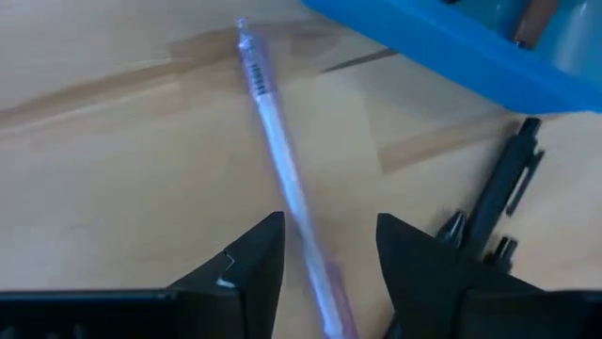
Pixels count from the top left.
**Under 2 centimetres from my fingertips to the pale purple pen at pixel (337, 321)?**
No

